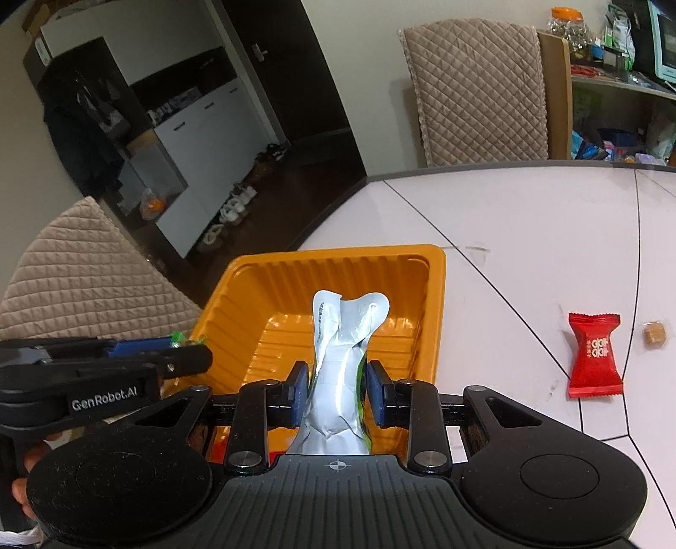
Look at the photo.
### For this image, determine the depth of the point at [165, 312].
0.78 metres

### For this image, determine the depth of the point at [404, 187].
0.44 metres

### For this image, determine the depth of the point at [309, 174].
2.29 metres

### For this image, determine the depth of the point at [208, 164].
2.08 metres

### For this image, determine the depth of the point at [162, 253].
1.83 metres

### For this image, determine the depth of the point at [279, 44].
2.13 metres

